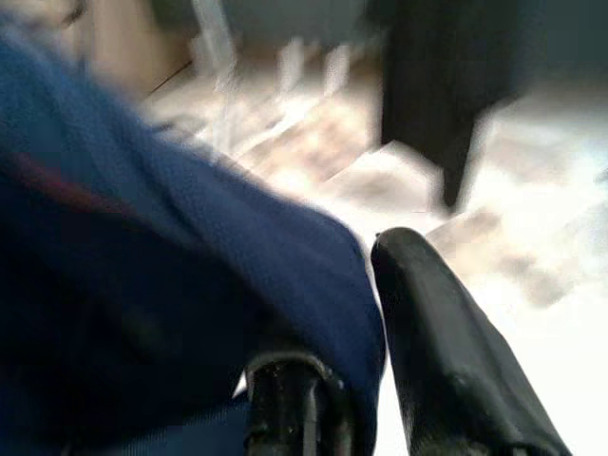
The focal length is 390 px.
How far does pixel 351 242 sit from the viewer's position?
0.301ft

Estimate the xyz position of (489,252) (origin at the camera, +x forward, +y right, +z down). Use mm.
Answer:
(967, 468, 70)

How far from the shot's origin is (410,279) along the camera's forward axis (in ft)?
0.24

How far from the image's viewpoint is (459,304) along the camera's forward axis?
65 mm

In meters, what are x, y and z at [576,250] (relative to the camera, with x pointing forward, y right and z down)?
(0.965, 0.686, 0.065)

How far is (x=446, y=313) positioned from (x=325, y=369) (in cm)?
2.2

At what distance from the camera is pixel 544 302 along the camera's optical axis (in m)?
0.87

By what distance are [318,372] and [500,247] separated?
1.04 meters

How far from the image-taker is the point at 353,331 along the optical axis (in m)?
0.07

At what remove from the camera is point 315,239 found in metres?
0.08

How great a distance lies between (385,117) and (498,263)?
0.46 meters

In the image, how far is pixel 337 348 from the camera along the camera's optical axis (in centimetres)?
6.2

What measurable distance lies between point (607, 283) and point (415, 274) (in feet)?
3.56

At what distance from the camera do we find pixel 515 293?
886 millimetres

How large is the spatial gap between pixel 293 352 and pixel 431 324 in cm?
2.3

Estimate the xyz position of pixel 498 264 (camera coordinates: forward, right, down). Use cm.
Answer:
(93.9, 47.6, 9.9)

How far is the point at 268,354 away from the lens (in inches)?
2.37
